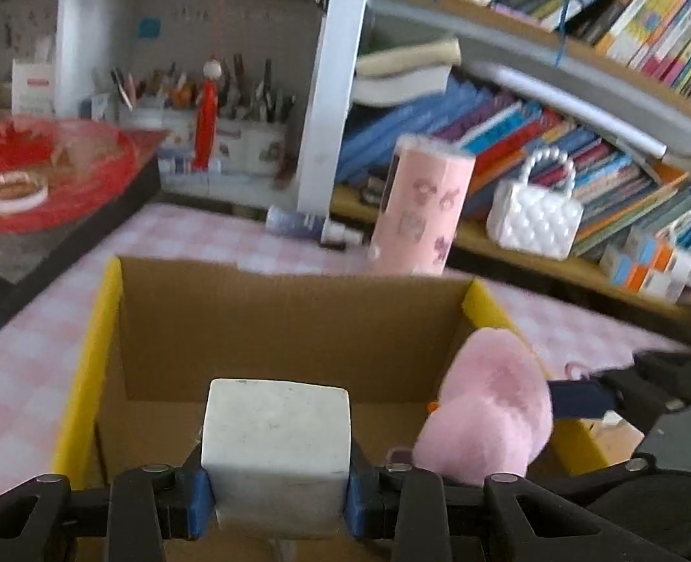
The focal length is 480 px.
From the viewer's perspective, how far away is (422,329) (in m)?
0.333

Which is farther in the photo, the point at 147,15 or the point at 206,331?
the point at 147,15

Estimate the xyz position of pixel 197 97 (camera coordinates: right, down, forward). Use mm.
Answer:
(-239, -314, 750)

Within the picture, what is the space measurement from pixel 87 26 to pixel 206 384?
0.639 m

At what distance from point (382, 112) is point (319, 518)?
0.591 metres

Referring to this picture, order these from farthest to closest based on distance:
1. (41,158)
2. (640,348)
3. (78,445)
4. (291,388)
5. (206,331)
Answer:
(640,348) → (41,158) → (206,331) → (78,445) → (291,388)

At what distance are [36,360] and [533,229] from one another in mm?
578

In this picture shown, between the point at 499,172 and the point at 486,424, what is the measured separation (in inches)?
20.38

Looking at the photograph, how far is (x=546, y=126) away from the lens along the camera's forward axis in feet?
1.995

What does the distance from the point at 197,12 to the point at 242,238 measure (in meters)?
0.500

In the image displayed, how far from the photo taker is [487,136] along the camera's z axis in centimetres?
61.9

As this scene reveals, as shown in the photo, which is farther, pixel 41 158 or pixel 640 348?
pixel 640 348

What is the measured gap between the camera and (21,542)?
0.056m

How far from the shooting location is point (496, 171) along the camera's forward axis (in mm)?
623

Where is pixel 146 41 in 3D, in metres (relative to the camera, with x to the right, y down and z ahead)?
(-0.353, -0.459, 0.775)

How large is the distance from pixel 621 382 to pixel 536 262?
1.496 ft

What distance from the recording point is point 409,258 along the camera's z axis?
497mm

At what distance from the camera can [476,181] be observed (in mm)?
638

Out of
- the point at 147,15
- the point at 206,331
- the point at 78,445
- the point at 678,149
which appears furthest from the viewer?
the point at 147,15

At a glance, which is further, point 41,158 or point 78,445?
point 41,158

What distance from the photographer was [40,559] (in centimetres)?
5.3

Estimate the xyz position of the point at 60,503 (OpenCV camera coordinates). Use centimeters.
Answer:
(-5.2, 4.0, 7.1)

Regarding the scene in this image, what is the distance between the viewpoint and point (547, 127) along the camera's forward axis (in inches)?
23.94
